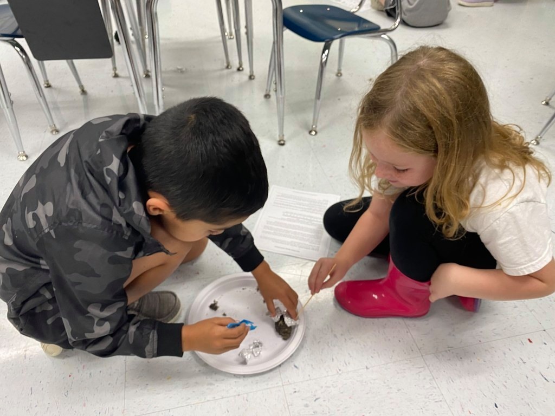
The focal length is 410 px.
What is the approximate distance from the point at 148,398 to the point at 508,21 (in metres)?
2.74

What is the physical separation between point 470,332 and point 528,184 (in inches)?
17.0

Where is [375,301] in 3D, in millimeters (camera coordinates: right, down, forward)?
(239, 228, 1001)

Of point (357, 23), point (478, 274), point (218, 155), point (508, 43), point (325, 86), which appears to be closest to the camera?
point (218, 155)

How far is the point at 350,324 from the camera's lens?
1.00 m

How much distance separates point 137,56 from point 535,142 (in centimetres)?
177

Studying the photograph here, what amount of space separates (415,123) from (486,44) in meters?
1.94

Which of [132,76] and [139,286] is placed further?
[132,76]

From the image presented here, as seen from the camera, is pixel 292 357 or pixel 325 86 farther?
pixel 325 86

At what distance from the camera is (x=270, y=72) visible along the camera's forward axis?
1.71 metres

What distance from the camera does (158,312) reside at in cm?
98

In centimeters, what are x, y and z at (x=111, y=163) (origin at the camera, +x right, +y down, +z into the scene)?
(-25, -7, 61)

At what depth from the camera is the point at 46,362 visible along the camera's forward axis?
0.93 meters

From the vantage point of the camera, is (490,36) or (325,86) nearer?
(325,86)

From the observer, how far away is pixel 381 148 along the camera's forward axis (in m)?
0.71

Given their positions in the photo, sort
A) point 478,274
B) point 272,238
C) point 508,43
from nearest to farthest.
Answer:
point 478,274 → point 272,238 → point 508,43

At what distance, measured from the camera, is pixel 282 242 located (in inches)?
46.6

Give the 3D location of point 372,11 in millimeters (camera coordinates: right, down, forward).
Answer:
(594, -1230, 2568)

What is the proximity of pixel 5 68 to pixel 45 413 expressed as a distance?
1747 millimetres

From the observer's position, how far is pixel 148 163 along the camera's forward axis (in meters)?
0.62

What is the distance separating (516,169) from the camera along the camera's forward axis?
2.38 feet

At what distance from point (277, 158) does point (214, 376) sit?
2.65 ft

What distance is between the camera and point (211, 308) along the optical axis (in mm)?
1015
